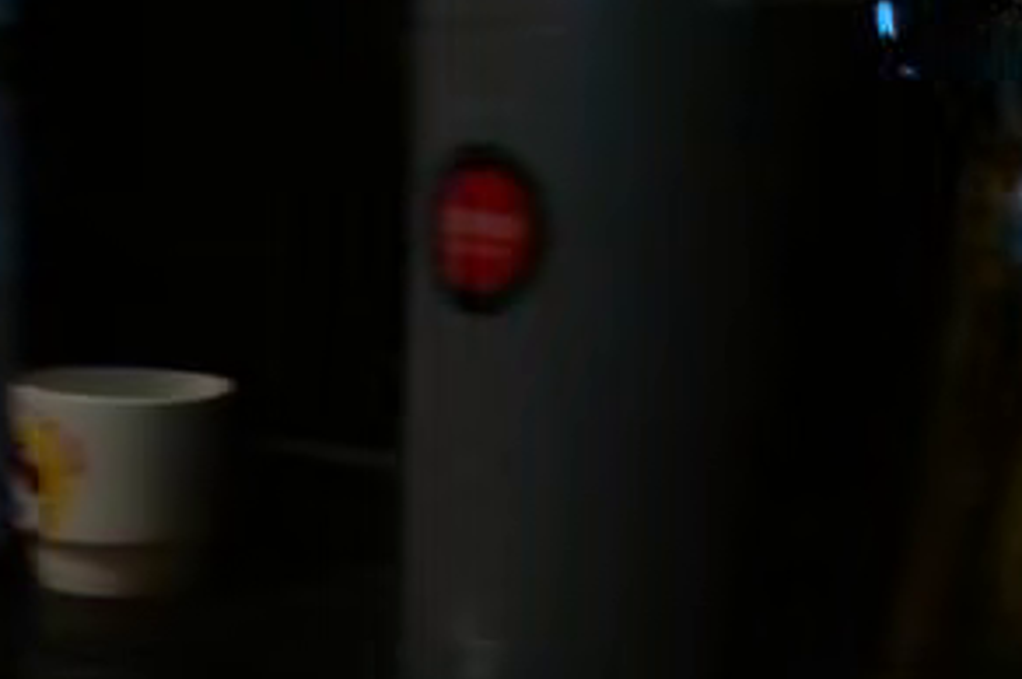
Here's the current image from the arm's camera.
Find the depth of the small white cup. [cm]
54.1 cm.
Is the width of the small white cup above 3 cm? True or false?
True.
